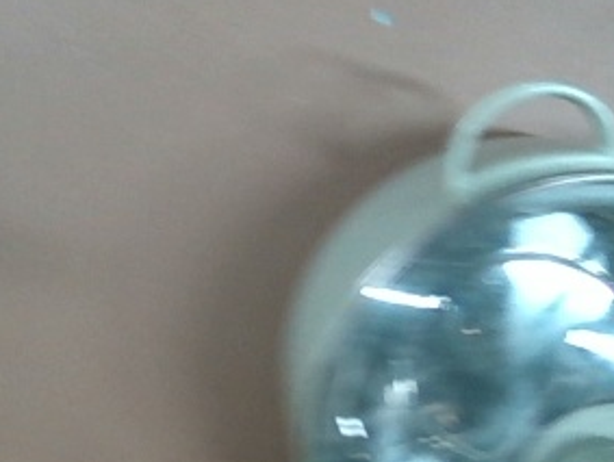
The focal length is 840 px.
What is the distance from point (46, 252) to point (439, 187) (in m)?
0.228

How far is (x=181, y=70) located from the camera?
1.492 ft

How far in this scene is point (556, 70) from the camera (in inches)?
18.32

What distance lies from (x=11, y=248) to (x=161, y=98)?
119 mm

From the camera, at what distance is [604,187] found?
345 millimetres

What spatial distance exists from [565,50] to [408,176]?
4.49 inches

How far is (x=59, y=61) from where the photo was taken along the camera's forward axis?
45.1cm

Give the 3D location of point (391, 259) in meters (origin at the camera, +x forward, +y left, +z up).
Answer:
(0.336, -0.033, -0.012)

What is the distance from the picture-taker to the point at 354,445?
37.6 centimetres

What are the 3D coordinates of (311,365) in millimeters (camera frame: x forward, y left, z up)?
(360, -2, -58)

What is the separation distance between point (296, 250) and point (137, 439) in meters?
0.147

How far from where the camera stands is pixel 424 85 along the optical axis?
463mm

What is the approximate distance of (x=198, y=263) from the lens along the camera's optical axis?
0.473 meters

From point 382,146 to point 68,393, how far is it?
23.0 centimetres

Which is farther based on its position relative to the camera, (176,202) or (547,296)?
(176,202)

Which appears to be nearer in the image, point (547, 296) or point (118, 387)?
point (547, 296)

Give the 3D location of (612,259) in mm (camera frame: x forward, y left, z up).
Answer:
(422, -151, -15)

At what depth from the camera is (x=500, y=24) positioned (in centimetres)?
46.0

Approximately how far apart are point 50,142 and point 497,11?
0.819 feet

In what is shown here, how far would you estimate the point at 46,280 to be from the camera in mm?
470
